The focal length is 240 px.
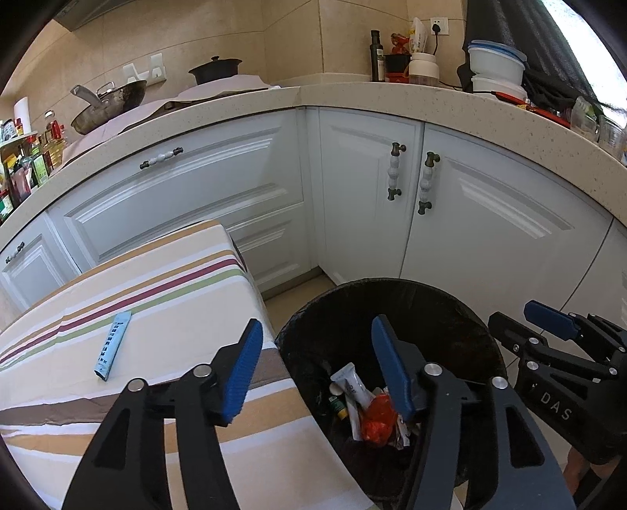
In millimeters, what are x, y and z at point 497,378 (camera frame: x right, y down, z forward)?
(64, 41, 60)

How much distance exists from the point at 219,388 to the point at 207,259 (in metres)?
0.224

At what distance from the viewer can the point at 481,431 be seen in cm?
4.8

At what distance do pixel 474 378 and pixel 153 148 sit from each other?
30.46 inches

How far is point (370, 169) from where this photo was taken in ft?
1.651

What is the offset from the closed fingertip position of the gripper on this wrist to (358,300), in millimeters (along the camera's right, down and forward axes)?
(57, 15, 191)

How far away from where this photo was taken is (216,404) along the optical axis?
0.063 metres

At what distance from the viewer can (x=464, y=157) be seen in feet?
0.973

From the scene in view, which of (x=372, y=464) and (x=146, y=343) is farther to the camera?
(x=372, y=464)

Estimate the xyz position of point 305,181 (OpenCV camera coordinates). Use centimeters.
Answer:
(-3.8, -26.5, 74.7)

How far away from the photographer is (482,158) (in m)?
0.268

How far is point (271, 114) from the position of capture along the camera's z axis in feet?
1.829

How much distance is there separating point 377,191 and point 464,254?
0.789ft

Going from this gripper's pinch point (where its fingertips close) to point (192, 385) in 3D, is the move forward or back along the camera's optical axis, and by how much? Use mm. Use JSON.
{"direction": "back", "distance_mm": 66}

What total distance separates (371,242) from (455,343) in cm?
37.9

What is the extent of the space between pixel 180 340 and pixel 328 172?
592mm

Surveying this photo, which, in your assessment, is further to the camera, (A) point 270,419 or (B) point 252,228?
(B) point 252,228

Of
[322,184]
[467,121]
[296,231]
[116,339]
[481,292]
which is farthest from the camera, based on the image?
[296,231]

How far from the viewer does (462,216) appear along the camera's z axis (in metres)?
0.349

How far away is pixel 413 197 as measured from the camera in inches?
17.03

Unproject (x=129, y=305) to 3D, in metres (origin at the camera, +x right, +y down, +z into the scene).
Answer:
(-0.218, 0.048, 0.215)

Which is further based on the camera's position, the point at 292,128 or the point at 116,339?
the point at 292,128

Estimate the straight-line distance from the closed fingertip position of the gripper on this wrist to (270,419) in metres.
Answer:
0.074

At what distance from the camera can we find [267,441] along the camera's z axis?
4.71 inches

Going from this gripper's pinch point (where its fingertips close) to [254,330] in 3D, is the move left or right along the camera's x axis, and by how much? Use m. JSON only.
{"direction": "left", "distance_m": 0.028}

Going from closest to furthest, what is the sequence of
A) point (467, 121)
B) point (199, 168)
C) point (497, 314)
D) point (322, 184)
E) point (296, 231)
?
point (497, 314) → point (467, 121) → point (199, 168) → point (322, 184) → point (296, 231)

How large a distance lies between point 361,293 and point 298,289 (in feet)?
2.343
